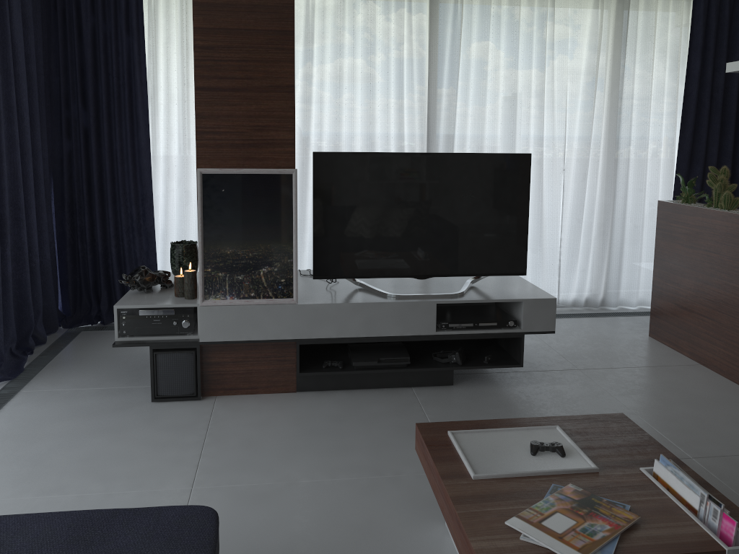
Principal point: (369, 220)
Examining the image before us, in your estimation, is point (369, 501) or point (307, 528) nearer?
point (307, 528)

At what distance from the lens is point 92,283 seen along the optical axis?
4.56 meters

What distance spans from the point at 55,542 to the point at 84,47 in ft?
11.7

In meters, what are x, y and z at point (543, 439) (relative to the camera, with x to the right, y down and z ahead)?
(0.60, 0.75, 2.18)

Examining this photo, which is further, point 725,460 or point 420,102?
point 420,102

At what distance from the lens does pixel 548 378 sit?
3.68m

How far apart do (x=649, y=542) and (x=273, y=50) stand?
102 inches

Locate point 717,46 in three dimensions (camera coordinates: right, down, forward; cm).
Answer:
(275, -137, 503)

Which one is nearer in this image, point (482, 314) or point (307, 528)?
point (307, 528)

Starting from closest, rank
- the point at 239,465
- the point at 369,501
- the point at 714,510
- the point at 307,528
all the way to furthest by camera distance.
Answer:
the point at 714,510
the point at 307,528
the point at 369,501
the point at 239,465

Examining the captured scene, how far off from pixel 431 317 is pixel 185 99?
244 cm

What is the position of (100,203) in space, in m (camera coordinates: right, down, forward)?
(-1.91, -0.12, 4.53)

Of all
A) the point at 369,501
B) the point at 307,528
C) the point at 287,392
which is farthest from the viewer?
the point at 287,392

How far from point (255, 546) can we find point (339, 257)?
166cm

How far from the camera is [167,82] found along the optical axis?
457 cm

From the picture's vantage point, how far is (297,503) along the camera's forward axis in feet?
7.87

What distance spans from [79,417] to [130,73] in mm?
2429

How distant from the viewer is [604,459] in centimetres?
206

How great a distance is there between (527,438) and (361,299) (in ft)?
4.65

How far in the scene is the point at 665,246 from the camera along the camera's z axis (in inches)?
169

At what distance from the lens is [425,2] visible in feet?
15.6

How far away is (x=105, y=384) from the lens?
11.6 ft

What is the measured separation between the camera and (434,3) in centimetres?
473
